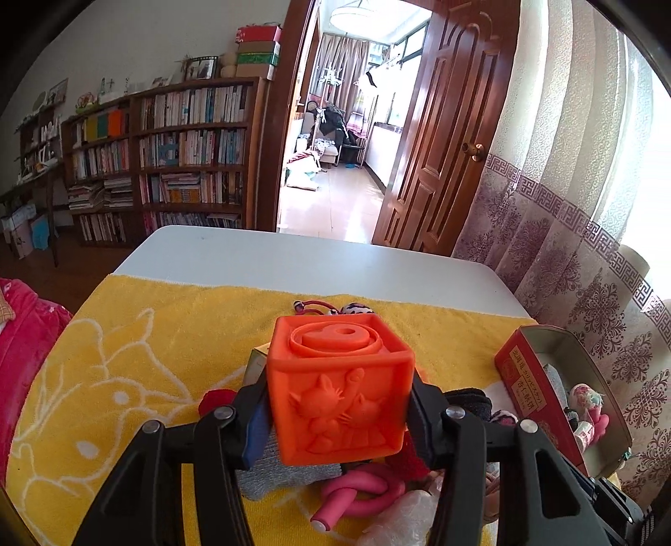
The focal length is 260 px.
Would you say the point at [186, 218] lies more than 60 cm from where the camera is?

yes

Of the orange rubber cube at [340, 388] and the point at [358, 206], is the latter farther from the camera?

yes

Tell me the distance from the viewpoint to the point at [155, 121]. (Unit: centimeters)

~95.1 cm

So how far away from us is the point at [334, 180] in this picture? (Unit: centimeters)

~345.1 cm

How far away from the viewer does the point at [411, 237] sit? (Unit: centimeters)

~131.2 cm

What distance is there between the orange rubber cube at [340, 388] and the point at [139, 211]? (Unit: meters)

~1.857 m

